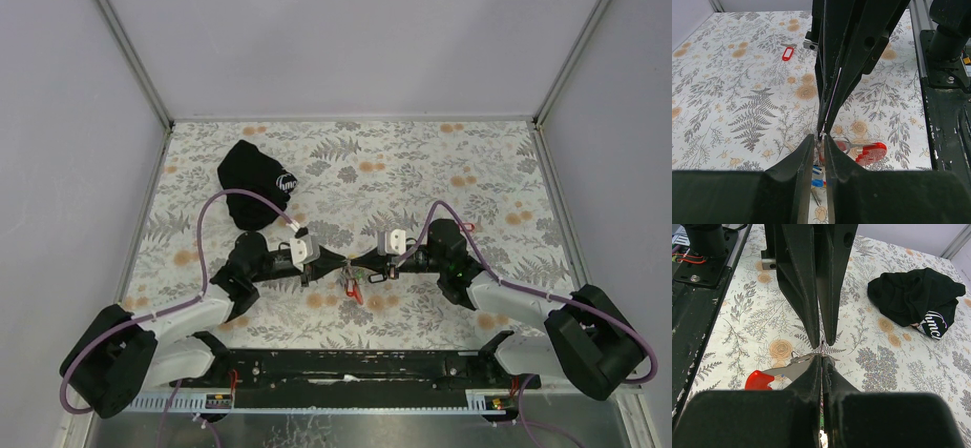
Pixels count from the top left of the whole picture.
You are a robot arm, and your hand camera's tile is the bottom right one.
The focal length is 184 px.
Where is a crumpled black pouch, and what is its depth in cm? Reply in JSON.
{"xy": [912, 294], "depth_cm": 39.0}
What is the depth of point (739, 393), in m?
0.034
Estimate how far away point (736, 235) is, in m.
0.425
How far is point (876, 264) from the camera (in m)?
0.537
